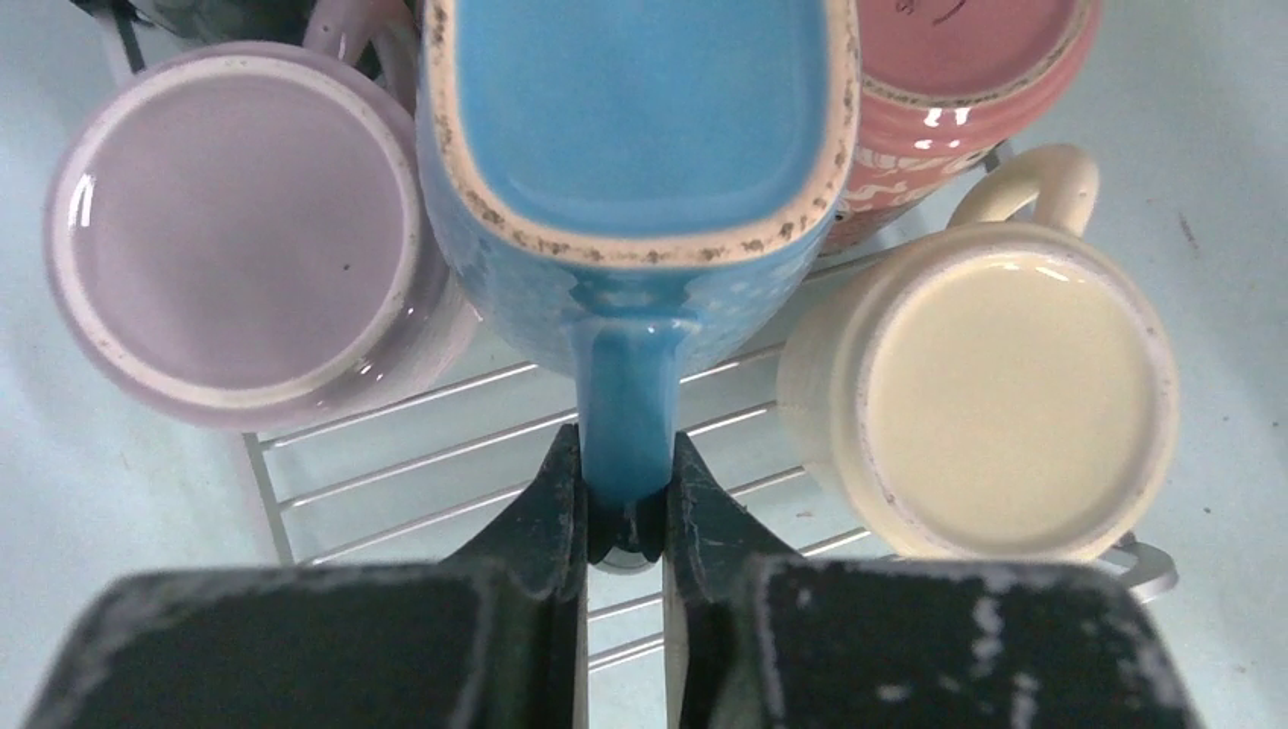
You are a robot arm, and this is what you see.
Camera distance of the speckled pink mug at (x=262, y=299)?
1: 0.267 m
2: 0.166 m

2: 0.166 m

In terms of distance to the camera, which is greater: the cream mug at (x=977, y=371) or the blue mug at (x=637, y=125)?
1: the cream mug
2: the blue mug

1: the cream mug

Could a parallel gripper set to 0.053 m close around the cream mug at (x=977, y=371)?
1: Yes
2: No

2: No

